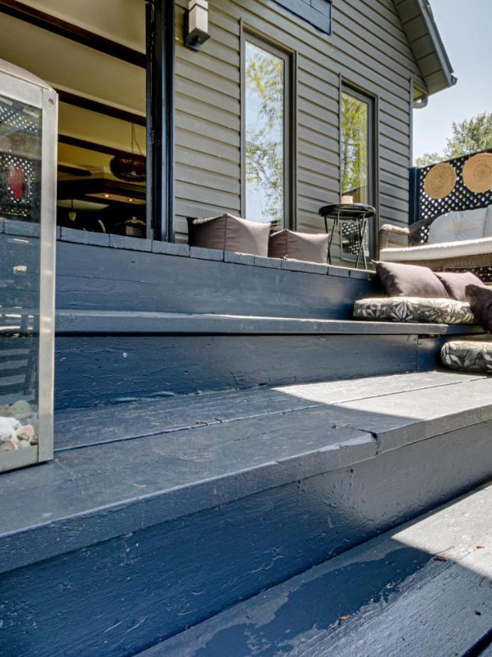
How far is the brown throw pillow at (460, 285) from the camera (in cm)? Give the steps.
Edges: (442, 283), (484, 283)
Actual size ~ 25.7 cm
Size in the image = 484 - 442 = 42 px
Focal length ~ 470 px
Distance = focal length * actual size / size in the image = 470 * 25.7 / 42 = 287.6 cm
